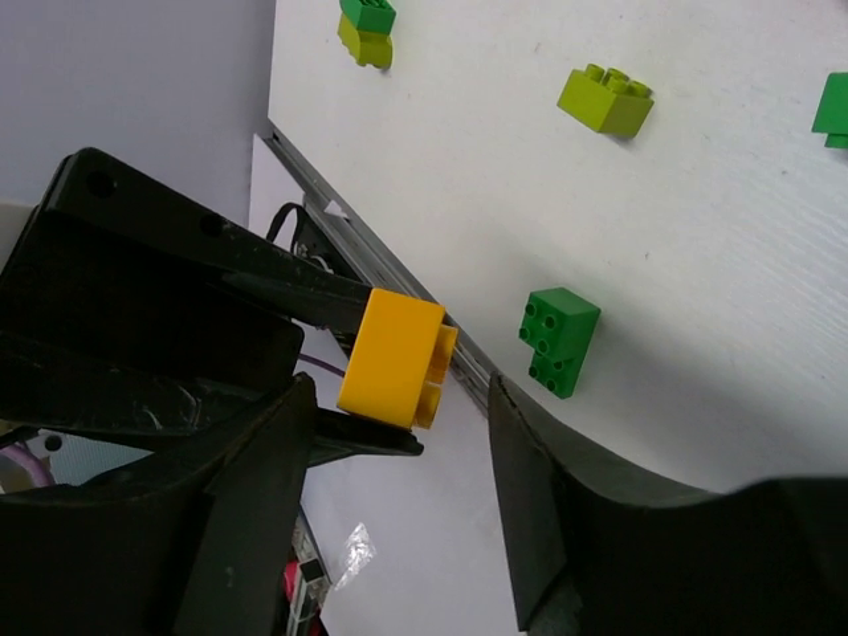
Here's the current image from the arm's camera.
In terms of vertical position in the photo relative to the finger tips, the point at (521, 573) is further down.
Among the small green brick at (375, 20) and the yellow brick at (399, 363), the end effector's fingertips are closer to the yellow brick.
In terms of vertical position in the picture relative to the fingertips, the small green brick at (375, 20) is further up.
